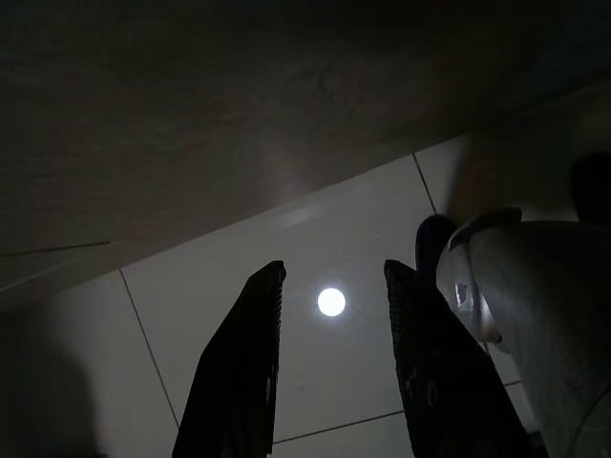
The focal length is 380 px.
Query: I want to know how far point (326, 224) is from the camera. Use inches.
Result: Point (326, 224) sits about 25.2 inches away.
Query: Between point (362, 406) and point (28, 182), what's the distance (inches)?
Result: I'd say 25.7 inches.
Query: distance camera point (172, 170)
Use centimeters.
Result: Its depth is about 20.1 centimeters.
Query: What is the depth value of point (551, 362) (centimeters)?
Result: Maybe 14.8 centimeters.
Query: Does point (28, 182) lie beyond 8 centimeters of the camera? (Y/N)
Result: Y
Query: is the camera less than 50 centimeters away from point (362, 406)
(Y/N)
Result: N
